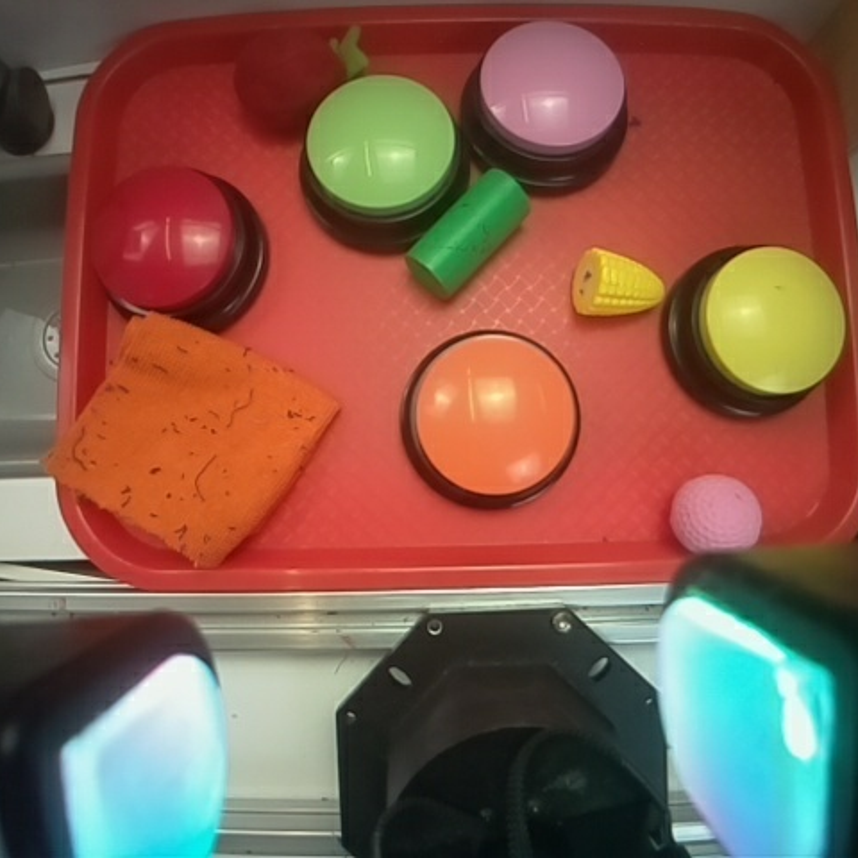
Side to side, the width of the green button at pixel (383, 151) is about 7.4 cm.
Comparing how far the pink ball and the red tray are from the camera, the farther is the red tray.
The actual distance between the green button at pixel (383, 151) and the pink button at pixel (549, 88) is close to 8.6 cm.
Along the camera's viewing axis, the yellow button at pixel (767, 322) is 26.9 cm out.
